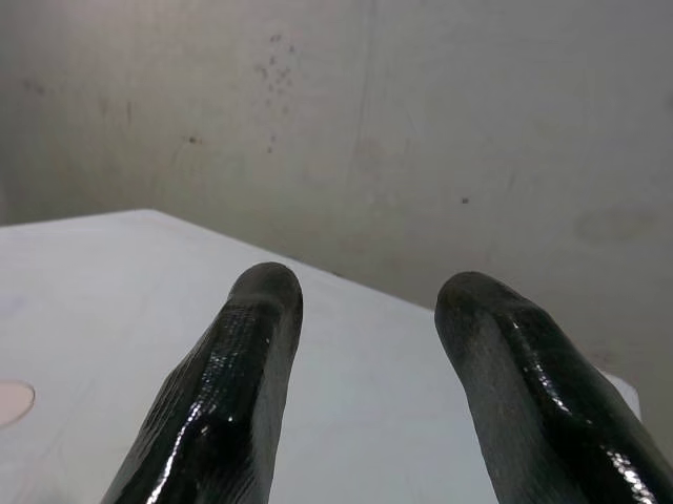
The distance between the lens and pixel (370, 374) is 40 centimeters.
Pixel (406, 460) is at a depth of 31 centimeters.
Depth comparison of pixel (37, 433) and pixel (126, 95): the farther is pixel (126, 95).
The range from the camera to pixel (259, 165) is 83 centimeters.
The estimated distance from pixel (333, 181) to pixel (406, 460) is 55 centimeters.
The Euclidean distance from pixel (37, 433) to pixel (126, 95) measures 86 centimeters.
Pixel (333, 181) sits 78 centimeters from the camera.
